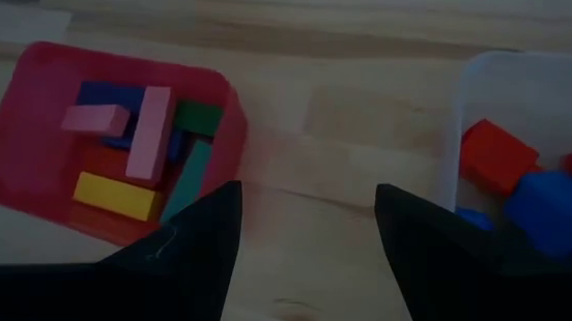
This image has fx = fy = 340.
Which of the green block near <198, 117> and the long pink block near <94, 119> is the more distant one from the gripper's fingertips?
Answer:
the long pink block
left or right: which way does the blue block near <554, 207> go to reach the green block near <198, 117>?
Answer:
left
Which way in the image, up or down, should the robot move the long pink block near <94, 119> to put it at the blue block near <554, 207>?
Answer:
down
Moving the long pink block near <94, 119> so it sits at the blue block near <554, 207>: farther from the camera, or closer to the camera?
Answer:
closer
